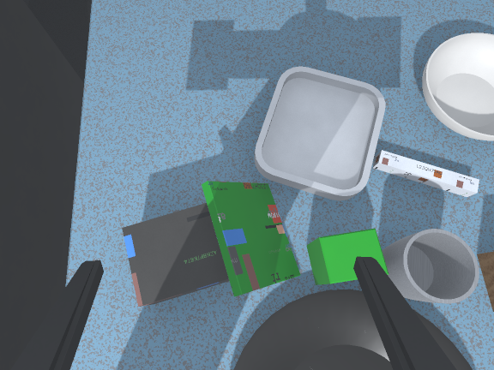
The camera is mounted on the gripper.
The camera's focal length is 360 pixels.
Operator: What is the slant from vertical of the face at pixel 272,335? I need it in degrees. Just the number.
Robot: 74
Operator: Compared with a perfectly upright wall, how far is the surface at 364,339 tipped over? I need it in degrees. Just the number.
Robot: 65
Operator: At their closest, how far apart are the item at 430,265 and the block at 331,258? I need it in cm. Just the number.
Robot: 0.8
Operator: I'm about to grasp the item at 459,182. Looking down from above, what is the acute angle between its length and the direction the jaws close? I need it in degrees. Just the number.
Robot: 21
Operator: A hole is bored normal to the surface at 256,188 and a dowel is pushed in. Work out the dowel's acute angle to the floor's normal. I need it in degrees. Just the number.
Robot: 48
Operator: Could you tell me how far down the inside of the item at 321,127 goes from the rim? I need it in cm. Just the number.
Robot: 1.0
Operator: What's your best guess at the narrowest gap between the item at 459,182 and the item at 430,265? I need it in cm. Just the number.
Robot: 5.1
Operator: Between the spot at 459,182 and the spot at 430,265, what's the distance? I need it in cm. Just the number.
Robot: 6.9
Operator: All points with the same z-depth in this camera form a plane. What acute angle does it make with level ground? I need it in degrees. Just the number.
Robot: 16
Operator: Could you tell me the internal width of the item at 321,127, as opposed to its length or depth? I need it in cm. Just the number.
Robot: 8.1
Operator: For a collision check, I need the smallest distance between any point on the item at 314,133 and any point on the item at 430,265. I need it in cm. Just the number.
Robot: 4.4
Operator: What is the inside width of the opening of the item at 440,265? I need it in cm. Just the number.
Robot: 4.0
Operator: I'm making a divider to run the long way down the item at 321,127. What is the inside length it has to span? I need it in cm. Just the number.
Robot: 9.5
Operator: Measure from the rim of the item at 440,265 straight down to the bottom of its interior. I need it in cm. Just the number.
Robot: 4.5
